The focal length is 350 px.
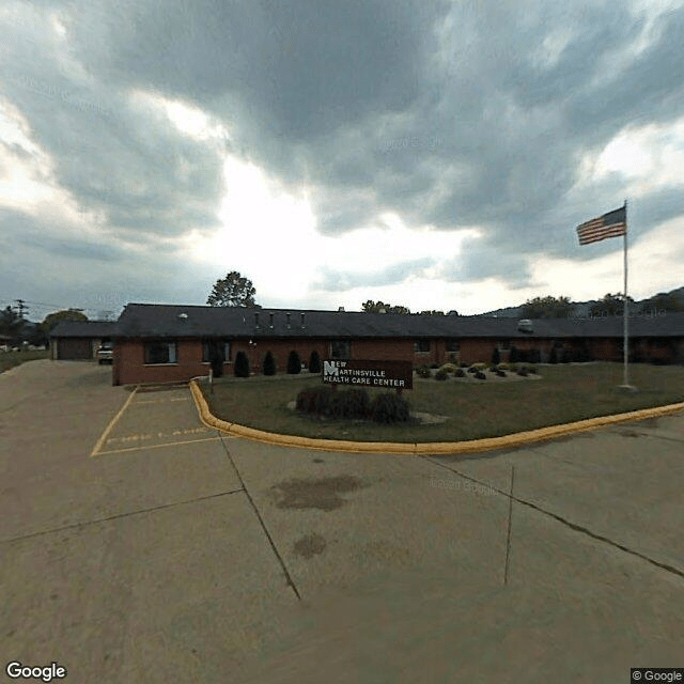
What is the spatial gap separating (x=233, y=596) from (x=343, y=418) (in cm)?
640

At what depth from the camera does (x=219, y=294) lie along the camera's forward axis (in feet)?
231

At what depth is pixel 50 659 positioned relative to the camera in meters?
2.39

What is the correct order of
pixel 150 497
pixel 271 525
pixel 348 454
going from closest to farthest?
pixel 271 525
pixel 150 497
pixel 348 454

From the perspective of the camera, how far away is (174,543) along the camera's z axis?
12.4ft

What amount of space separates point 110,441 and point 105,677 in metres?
6.72

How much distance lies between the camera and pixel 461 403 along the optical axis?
11609 mm

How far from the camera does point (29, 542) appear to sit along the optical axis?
3.84m

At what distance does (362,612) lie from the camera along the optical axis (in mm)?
2799

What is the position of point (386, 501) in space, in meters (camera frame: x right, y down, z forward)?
(0.60, 2.16, 4.70)

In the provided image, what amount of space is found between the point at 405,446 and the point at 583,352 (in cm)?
3295

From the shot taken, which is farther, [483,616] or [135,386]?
[135,386]

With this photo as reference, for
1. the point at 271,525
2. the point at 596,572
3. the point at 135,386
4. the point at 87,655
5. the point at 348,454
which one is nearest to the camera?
the point at 87,655

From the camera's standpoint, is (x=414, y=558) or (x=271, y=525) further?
(x=271, y=525)

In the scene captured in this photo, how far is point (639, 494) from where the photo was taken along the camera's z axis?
16.1 ft

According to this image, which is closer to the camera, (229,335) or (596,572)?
(596,572)

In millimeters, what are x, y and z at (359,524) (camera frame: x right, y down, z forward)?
(209, 2164, 4121)

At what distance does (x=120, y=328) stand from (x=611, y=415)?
22.2 m

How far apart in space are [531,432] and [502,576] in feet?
17.4

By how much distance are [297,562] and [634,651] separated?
2.66 meters

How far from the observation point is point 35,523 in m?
4.27

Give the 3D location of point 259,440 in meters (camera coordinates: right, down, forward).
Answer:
(-1.82, 2.17, 7.61)

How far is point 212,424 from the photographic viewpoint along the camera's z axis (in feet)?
30.0
